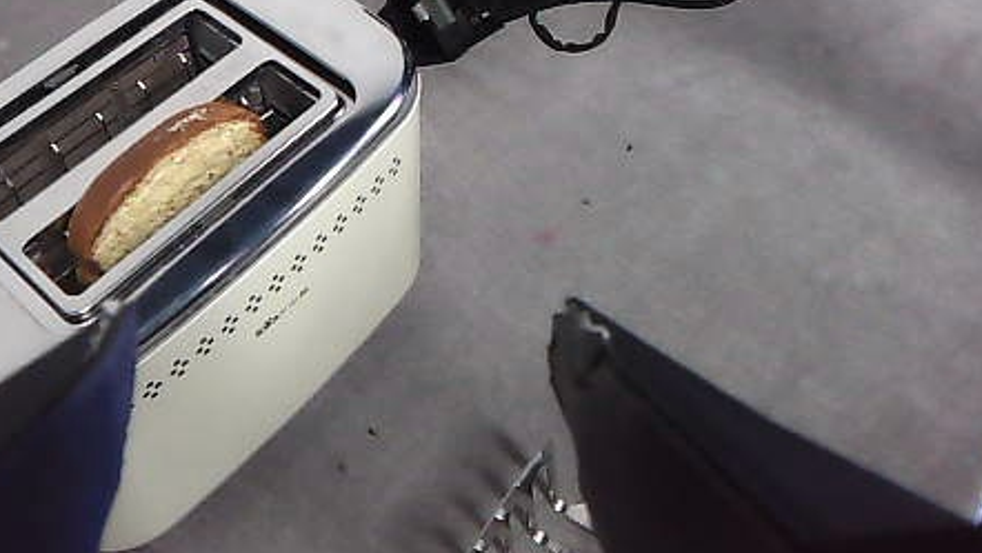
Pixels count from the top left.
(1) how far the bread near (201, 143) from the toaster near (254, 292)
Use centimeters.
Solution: Close to 6.6 cm.
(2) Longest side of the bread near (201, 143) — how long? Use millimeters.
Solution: Around 93 mm long.
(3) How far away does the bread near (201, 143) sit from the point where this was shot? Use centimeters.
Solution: Estimated at 42.2 cm.
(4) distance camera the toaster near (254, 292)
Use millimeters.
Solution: It's about 416 mm away.
